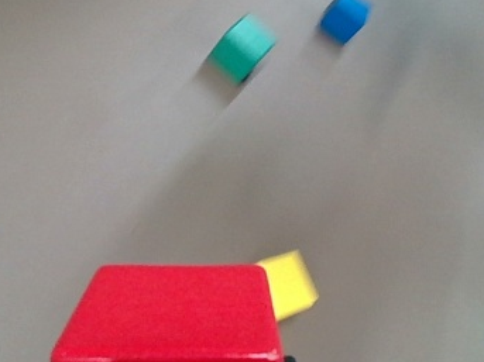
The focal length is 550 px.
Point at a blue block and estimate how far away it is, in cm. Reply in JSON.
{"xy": [346, 13], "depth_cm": 77.1}
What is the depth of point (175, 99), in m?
0.596
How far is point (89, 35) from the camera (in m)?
0.578
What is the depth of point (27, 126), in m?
0.491
